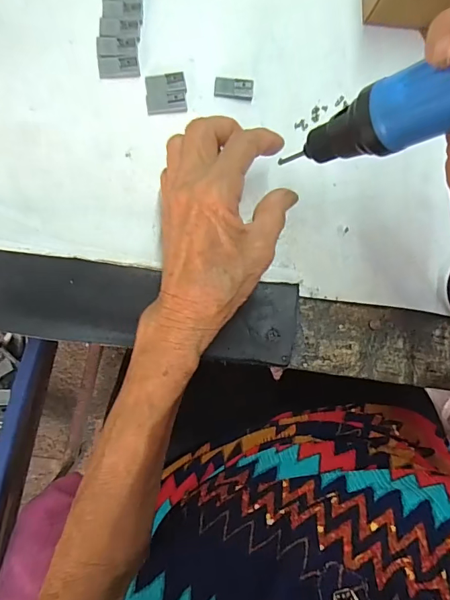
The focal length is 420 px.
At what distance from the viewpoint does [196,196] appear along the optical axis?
21.8cm

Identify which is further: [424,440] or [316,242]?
[424,440]

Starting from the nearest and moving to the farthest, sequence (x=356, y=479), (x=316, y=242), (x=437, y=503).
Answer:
(x=437, y=503), (x=356, y=479), (x=316, y=242)

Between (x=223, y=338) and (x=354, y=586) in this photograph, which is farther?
(x=223, y=338)

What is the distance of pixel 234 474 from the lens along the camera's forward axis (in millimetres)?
301

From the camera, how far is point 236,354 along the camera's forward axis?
277 mm

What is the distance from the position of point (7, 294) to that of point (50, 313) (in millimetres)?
28

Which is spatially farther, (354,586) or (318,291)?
(318,291)

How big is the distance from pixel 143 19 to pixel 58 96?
0.08 metres

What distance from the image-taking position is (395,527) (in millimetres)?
233

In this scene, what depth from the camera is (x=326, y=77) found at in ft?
1.03

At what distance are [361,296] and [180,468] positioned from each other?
8.03 inches

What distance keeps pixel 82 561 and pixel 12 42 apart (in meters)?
0.33

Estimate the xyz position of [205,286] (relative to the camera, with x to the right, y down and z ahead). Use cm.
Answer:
(-1.1, -0.7, 22.3)

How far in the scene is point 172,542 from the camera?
0.822 feet

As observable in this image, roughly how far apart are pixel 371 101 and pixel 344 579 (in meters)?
0.23

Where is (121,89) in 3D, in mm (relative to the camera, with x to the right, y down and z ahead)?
(-72, -147, 292)

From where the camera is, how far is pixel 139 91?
0.962 ft

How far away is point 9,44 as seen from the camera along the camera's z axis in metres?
0.28

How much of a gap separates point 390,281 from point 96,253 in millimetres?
205

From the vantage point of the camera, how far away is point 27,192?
0.898 ft

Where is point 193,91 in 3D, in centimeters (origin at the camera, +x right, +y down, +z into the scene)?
(-2.2, -15.0, 30.0)

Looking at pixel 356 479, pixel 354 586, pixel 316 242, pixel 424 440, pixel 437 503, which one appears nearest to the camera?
pixel 354 586
